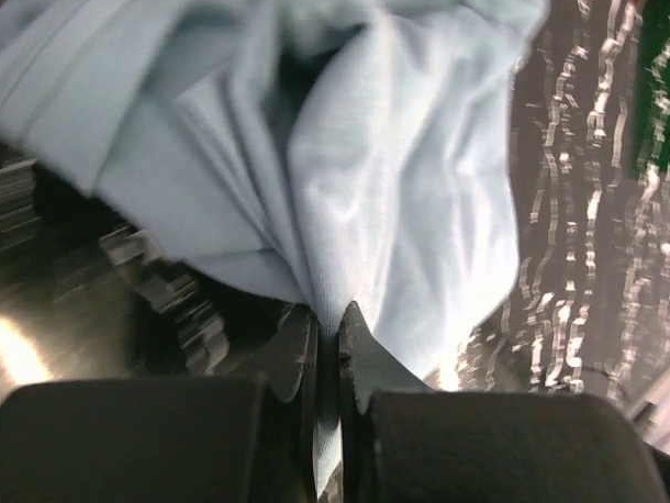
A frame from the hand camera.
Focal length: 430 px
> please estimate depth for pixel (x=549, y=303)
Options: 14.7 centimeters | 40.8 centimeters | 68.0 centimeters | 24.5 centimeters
40.8 centimeters
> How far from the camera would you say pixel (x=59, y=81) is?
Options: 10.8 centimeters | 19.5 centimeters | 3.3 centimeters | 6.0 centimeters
10.8 centimeters
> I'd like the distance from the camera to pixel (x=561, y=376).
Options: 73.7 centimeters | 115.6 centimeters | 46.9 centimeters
46.9 centimeters
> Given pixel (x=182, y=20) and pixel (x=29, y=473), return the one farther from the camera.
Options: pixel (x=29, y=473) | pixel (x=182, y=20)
pixel (x=182, y=20)
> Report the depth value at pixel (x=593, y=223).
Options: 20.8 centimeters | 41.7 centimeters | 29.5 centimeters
41.7 centimeters
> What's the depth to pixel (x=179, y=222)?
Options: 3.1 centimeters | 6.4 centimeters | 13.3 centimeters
13.3 centimeters
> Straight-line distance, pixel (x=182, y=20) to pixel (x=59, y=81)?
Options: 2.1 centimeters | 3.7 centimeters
3.7 centimeters
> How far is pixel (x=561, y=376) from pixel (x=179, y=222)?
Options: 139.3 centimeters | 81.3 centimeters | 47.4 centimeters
47.4 centimeters
